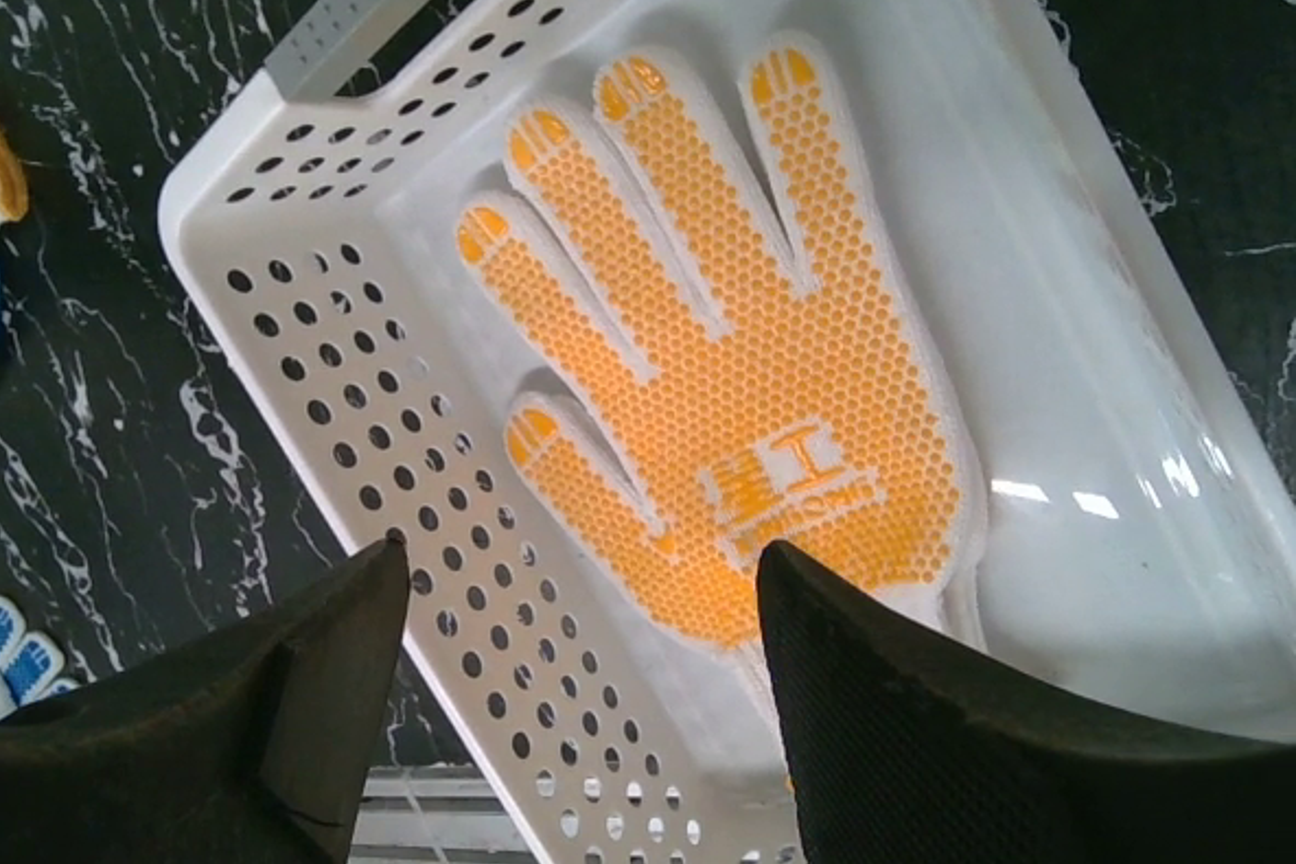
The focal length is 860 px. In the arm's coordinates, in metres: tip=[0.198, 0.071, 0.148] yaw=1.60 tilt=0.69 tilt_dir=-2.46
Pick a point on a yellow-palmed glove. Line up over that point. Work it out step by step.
Yellow-palmed glove: pixel (749, 359)
Spot straight below the gripper: (769, 392)
Gap right in the picture: about -0.006 m
Gap up in the picture: about 0.009 m
Picture right, in the arm's axes = (cos(yaw), sin(yaw)) = (cos(1.60), sin(1.60)) = (-0.029, 1.000)
Picture up, in the arm's axes = (-sin(yaw), cos(yaw)) = (-1.000, -0.029)
Move = gap right * picture right + gap up * picture up = -0.006 * (-0.029, 1.000) + 0.009 * (-1.000, -0.029) = (-0.009, -0.006) m
New position = tip + move = (0.198, 0.071) + (-0.009, -0.006) = (0.189, 0.065) m
Distance to move = sqrt((-0.009)^2 + (-0.006)^2) = 0.011 m
Lined up to begin with (within 0.02 m)? 0.011 < 0.02, so yes
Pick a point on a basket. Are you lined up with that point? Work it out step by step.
Basket: pixel (1137, 499)
Spot straight below the gripper: (769, 392)
Gap right in the picture: about 0.099 m
Gap up in the picture: about -0.022 m
Picture right, in the arm's axes = (cos(yaw), sin(yaw)) = (cos(1.60), sin(1.60)) = (-0.029, 1.000)
Picture up, in the arm's axes = (-sin(yaw), cos(yaw)) = (-1.000, -0.029)
Move = gap right * picture right + gap up * picture up = 0.099 * (-0.029, 1.000) + (-0.022) * (-1.000, -0.029) = (0.019, 0.100) m
New position = tip + move = (0.198, 0.071) + (0.019, 0.100) = (0.217, 0.171) m
Distance to move = sqrt(0.019^2 + 0.100^2) = 0.102 m
Lined up (within 0.02 m)? 0.102 >= 0.02, so no
